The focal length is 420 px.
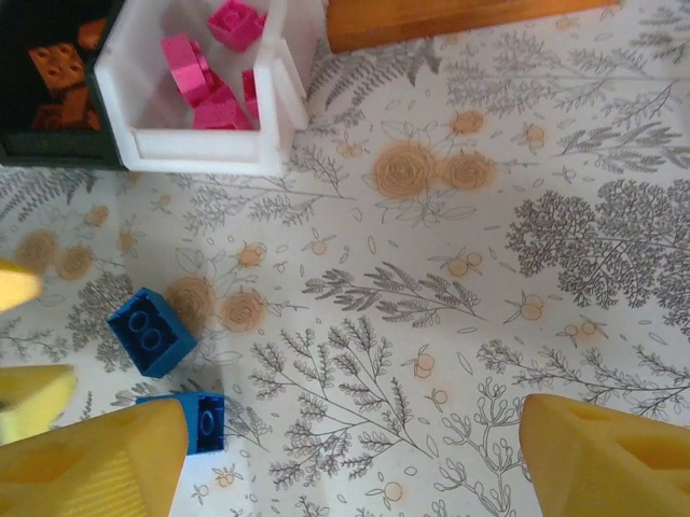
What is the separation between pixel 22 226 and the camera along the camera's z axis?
339 mm

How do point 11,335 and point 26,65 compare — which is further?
point 26,65

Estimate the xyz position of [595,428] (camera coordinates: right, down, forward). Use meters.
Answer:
(0.044, 0.030, 0.073)

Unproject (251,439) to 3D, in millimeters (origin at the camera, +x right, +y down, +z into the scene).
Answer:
(-56, 106, 243)

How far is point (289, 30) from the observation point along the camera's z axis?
0.265 meters

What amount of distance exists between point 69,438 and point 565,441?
0.088m

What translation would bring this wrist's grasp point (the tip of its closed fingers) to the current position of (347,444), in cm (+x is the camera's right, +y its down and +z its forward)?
(-0.1, 6.8, 13.9)

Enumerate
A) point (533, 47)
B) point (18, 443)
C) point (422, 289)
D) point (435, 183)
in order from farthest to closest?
point (533, 47) > point (435, 183) > point (422, 289) > point (18, 443)

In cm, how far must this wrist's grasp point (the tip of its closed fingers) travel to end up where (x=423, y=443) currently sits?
15.2

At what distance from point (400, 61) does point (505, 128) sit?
0.325 ft

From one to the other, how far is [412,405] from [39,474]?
0.623ft

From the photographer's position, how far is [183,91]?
298 mm

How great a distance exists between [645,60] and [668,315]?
175 millimetres

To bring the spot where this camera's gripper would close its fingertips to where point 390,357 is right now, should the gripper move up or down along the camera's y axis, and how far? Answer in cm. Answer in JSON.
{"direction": "down", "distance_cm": 2.2}

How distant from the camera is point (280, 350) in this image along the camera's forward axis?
0.259 m

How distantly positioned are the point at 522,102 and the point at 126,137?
0.271 m

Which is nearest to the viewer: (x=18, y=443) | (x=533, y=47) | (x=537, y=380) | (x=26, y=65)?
(x=18, y=443)

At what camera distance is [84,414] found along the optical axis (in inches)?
10.63

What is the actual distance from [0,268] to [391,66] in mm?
285

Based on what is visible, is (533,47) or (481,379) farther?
(533,47)

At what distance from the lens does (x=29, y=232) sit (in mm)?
335

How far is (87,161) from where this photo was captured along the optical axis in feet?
1.002

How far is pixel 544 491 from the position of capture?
85 mm

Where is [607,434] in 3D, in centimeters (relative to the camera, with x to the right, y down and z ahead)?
(4.4, 3.0, 7.1)

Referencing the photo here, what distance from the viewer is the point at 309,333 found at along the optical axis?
259mm

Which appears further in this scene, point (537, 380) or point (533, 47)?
point (533, 47)

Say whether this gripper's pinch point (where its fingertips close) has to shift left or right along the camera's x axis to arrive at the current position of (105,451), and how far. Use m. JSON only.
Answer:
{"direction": "left", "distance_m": 0.041}
